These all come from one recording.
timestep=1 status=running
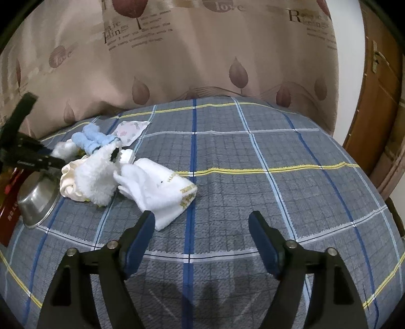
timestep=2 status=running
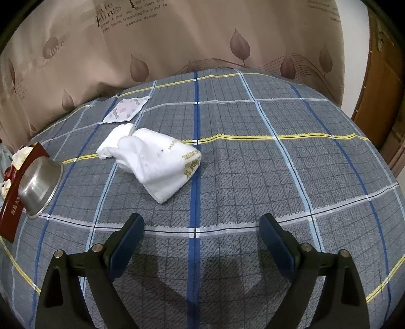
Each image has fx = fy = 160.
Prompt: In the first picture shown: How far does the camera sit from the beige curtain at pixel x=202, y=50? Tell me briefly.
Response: Somewhere near 11.6 in.

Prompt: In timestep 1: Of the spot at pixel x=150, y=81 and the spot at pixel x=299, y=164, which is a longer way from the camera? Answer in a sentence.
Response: It would be the spot at pixel x=150, y=81.

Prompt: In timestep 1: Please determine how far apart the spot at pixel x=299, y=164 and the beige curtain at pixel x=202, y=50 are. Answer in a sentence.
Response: They're about 13.0 in apart.

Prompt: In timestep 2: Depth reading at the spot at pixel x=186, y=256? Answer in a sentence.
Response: The spot at pixel x=186, y=256 sits about 4.1 in away.

